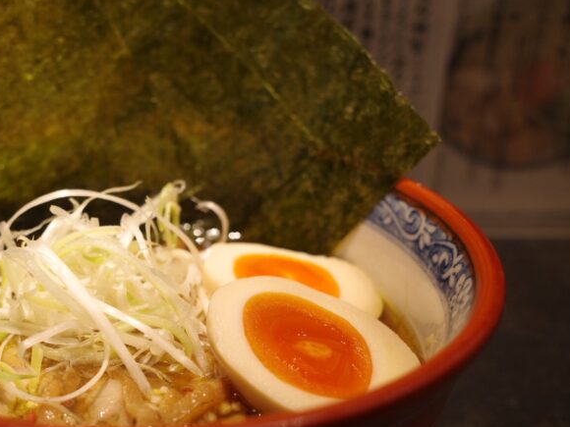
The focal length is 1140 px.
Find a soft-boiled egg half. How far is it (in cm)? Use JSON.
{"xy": [300, 345], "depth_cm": 30.1}
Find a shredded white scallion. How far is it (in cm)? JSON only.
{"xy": [87, 293], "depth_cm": 31.2}
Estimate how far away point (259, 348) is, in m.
0.30
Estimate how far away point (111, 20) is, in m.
0.37
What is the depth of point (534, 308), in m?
0.46
